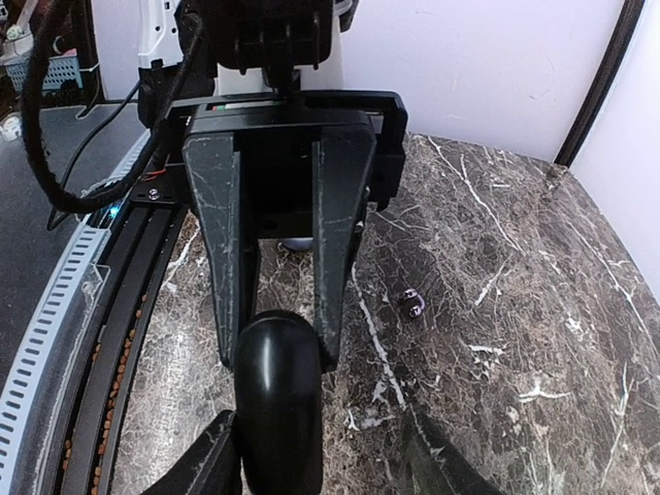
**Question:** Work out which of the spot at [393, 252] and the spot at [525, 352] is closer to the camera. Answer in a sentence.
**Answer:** The spot at [393, 252] and the spot at [525, 352] differ in depth, and the closer of them is the spot at [525, 352].

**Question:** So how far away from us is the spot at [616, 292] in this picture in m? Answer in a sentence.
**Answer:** Looking through the camera, the spot at [616, 292] is about 0.387 m away.

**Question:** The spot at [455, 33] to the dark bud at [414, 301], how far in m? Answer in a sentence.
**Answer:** The segment joining the spot at [455, 33] and the dark bud at [414, 301] has a length of 0.480 m.

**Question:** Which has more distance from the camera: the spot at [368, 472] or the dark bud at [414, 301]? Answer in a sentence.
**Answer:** Of the dark bud at [414, 301] and the spot at [368, 472], the one with the larger depth is the dark bud at [414, 301].

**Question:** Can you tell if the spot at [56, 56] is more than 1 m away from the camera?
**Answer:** No

